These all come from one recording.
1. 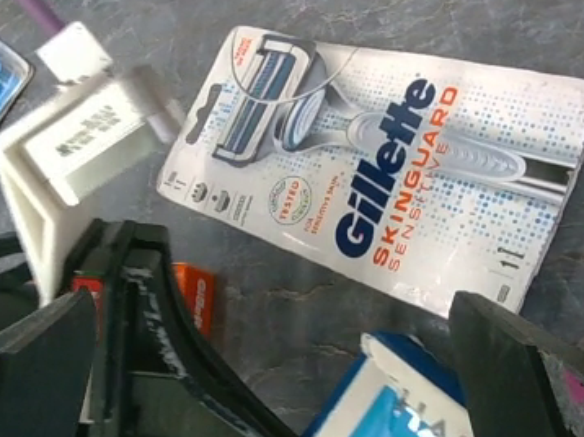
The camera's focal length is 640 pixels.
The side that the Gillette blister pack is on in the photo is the right.
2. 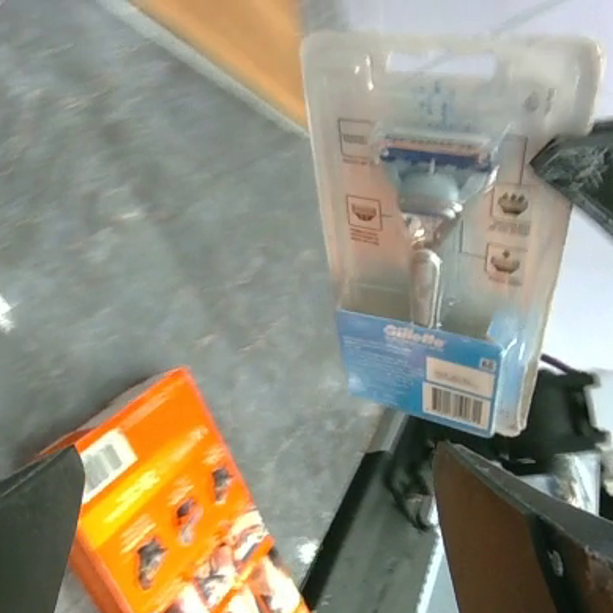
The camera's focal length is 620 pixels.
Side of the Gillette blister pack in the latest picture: right.
